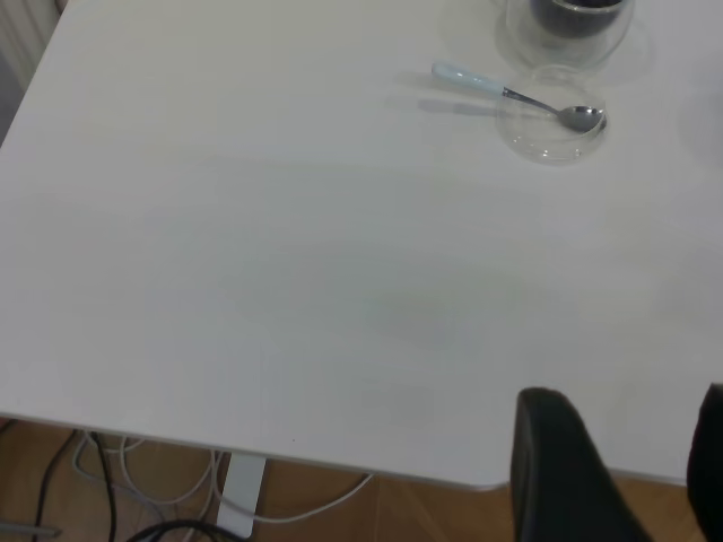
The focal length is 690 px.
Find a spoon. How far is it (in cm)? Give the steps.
Position in the image: (581, 119)
Edges: (432, 73), (598, 123)
Apparent span = √((598 - 432)² + (123 - 73)²) = 173 px
Real span ≈ 14.3 cm
Depth = focal length · real span / apparent span = 690 · 14.3 / 173 = 57.0 cm
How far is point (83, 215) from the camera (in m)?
0.53
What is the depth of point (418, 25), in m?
0.61
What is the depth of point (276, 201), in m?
0.54
